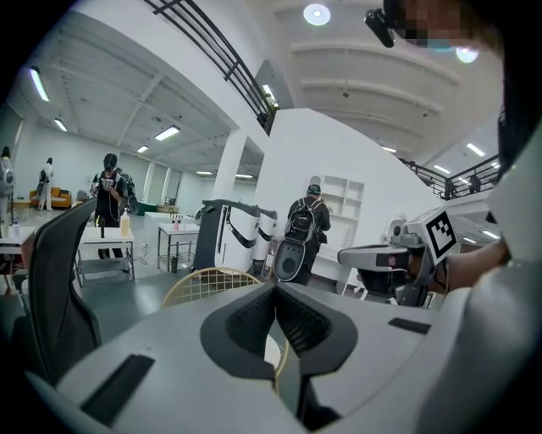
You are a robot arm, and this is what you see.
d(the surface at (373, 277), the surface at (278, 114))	377cm
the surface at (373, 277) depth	18cm
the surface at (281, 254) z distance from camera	148cm
